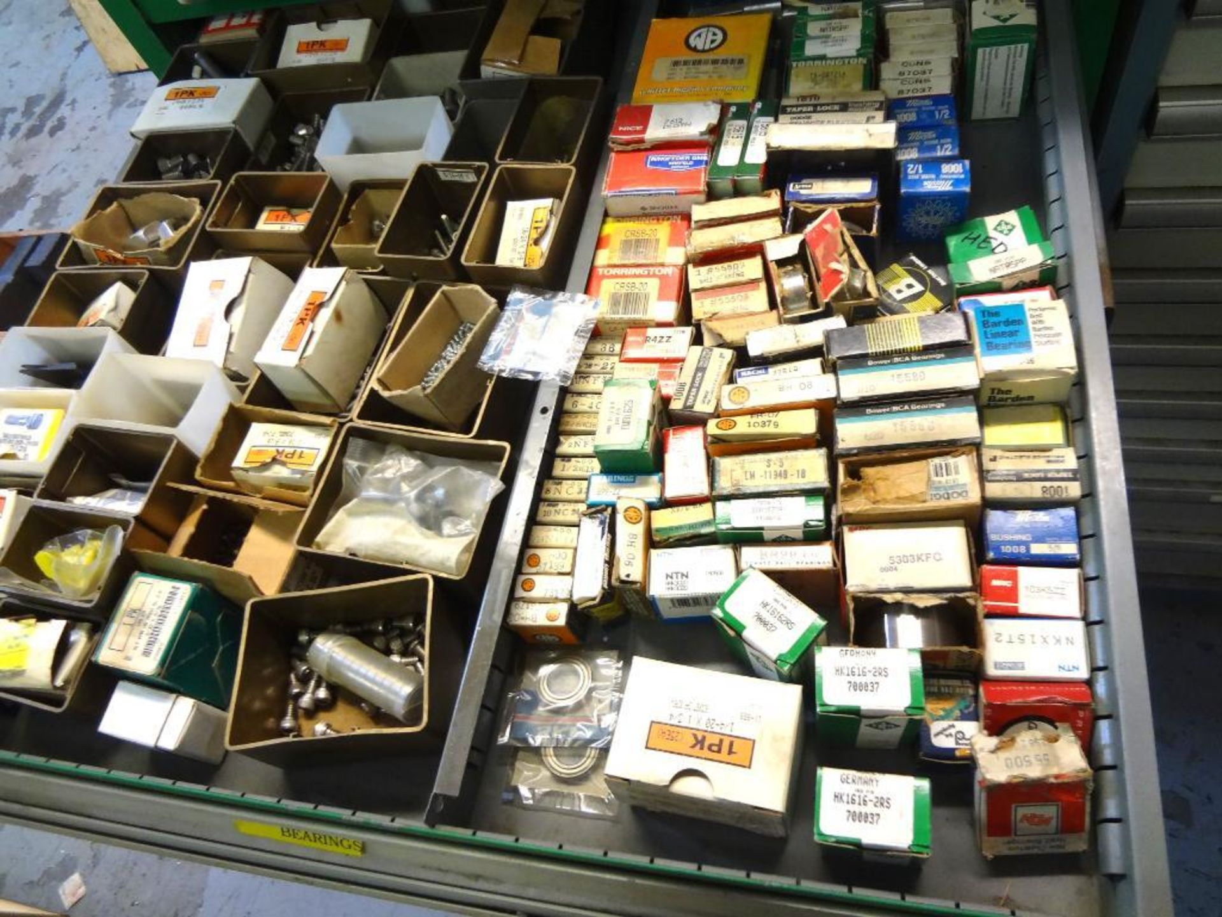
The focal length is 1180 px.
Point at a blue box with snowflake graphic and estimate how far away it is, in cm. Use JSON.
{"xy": [932, 197], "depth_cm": 76.1}
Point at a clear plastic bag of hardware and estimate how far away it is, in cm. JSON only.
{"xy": [411, 507], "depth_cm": 75.3}
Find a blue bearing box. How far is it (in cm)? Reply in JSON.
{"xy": [1033, 537], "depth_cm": 64.8}
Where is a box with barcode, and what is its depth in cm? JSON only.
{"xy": [174, 639], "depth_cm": 71.3}
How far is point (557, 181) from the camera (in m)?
0.85
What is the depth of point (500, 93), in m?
0.92
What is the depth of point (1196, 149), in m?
0.89
